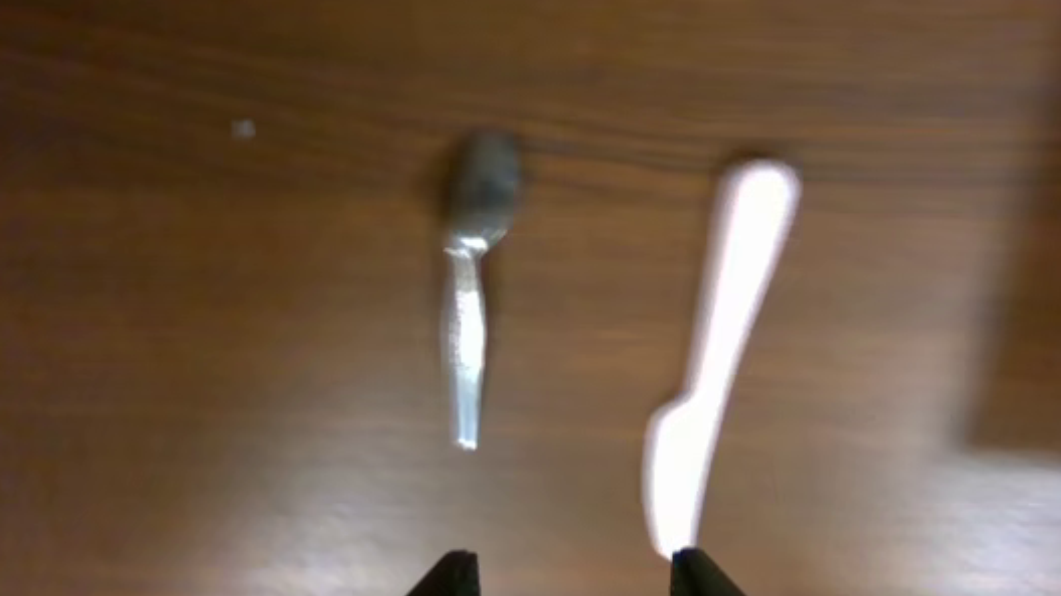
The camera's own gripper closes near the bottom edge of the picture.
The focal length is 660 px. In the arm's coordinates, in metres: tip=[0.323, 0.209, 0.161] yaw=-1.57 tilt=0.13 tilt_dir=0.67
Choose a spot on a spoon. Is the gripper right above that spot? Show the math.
Spoon: pixel (486, 182)
Where the gripper would land: (611, 286)
Gap right in the picture ~ -0.047 m
Gap up in the picture ~ 0.039 m
Picture right, in the arm's axes = (cos(yaw), sin(yaw)) = (cos(-1.57), sin(-1.57)) = (0.001, -1.000)
Picture up, in the arm's axes = (-sin(yaw), cos(yaw)) = (1.000, 0.001)
Move = gap right * picture right + gap up * picture up = -0.047 * (0.001, -1.000) + 0.039 * (1.000, 0.001) = (0.039, 0.047) m
Target = tip + move = (0.323, 0.209) + (0.039, 0.047) = (0.362, 0.256) m
Length of the move = sqrt(0.039**2 + 0.047**2) = 0.061 m
Lined up (within 0.02 m)? 0.061 >= 0.02, so no
